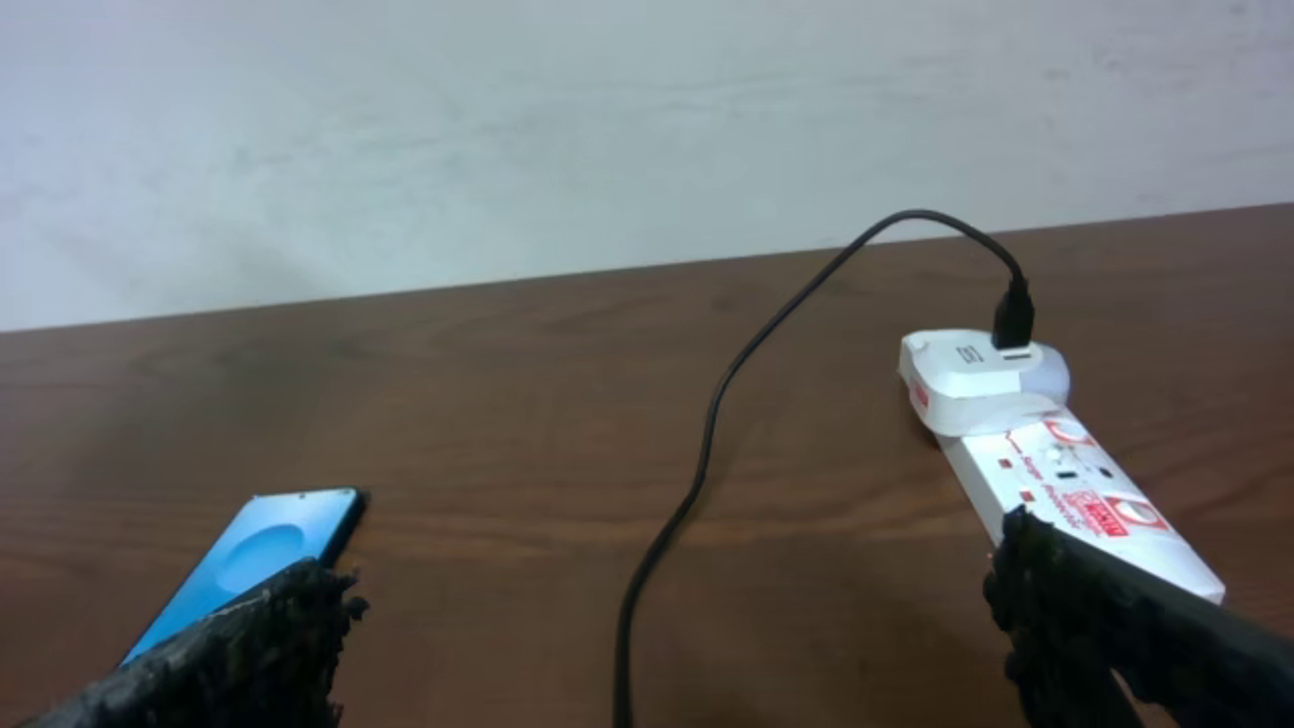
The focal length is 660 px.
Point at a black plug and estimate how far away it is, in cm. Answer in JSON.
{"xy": [1013, 316], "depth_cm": 32.1}
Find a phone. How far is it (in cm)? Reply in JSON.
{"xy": [290, 526], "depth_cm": 35.7}
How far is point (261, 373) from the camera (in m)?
0.540
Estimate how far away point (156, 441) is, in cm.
47.2
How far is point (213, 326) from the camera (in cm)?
63.8
